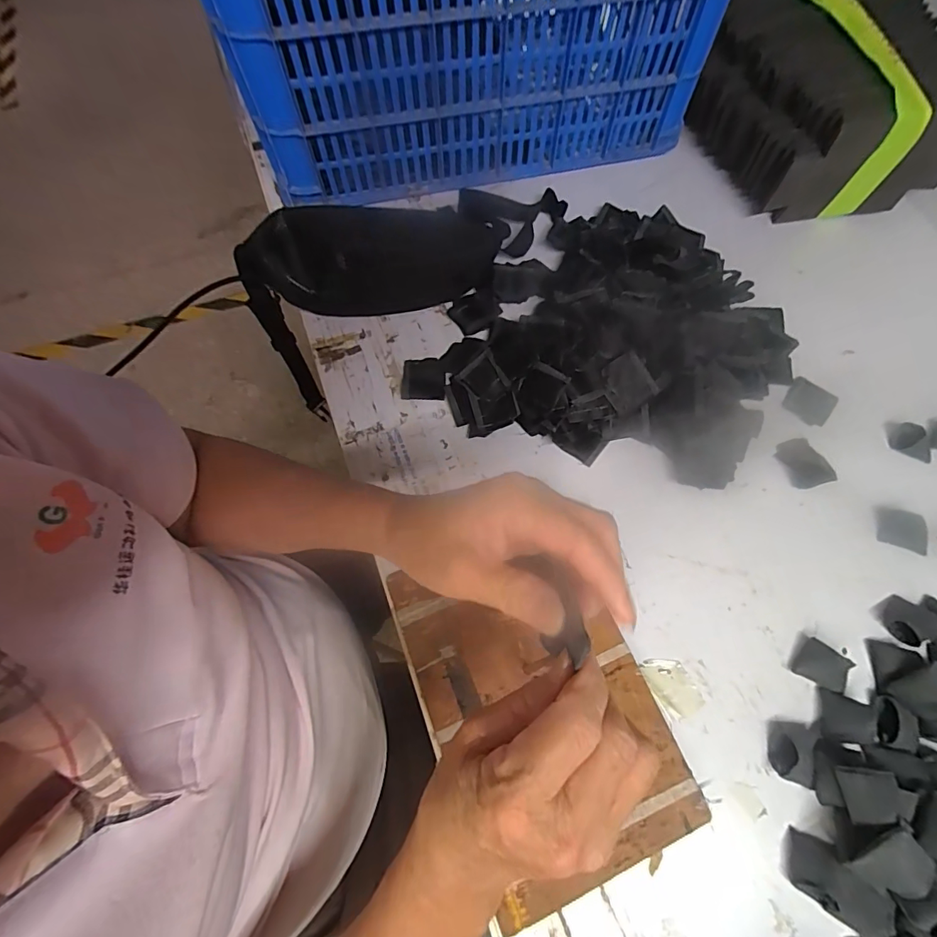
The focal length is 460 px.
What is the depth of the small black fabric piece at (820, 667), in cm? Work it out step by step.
Edges: (793, 649), (847, 681)
Physical size ~ 5.5 cm
Apparent size = sqrt((847 - 793)**2 + (681 - 649)**2) = 63 px
Depth = focal length * physical size / apparent size = 460 * 5.5 / 63 = 40.2 cm
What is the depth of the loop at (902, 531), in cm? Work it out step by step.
Edges: (875, 520), (928, 538)
Physical size ~ 5.6 cm
Apparent size = sqrt((928 - 875)**2 + (538 - 520)**2) = 56 px
Depth = focal length * physical size / apparent size = 460 * 5.6 / 56 = 46.0 cm
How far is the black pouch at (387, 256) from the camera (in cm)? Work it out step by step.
Edges: (235, 261), (494, 261)
Physical size ~ 30.4 cm
Apparent size = 494 - 235 = 259 px
Depth = focal length * physical size / apparent size = 460 * 30.4 / 259 = 54.0 cm
